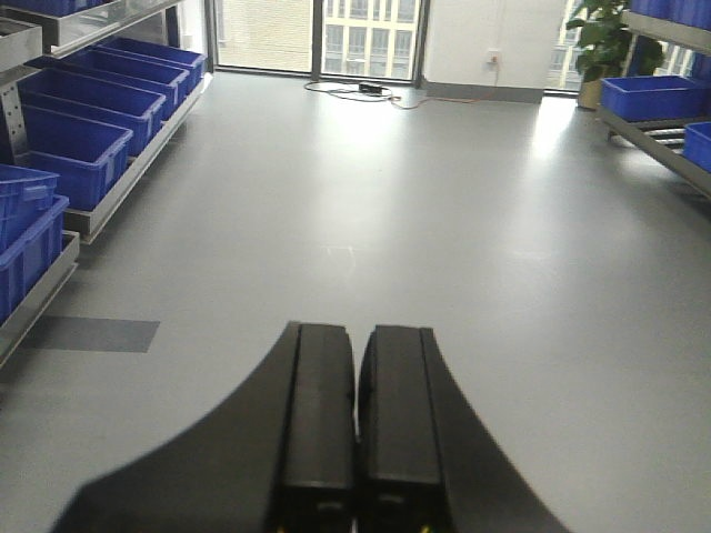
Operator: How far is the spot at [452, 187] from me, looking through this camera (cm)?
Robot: 262.2 centimetres.
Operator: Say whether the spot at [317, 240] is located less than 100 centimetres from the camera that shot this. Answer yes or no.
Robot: No.
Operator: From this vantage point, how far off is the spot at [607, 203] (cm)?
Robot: Looks like 256.2 centimetres.
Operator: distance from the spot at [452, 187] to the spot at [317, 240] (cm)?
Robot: It's about 85.5 centimetres.
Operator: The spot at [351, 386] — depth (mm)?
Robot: Its depth is about 107 millimetres.
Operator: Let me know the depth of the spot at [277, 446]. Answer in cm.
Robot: Estimated at 8.2 centimetres.
